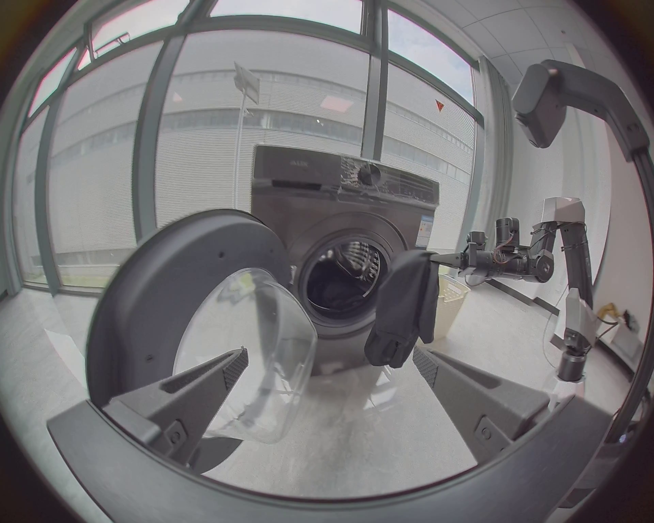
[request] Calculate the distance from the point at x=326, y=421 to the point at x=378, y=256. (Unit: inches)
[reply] 24.7 inches
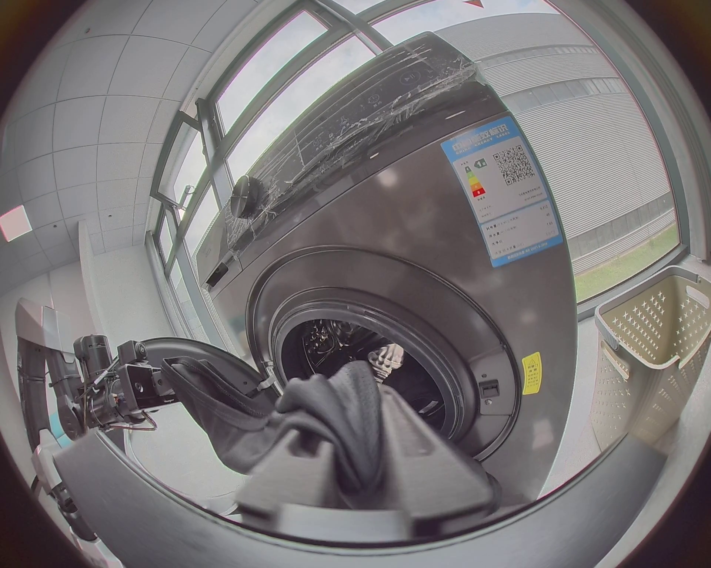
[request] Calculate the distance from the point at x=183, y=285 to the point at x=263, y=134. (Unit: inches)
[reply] 98.5 inches
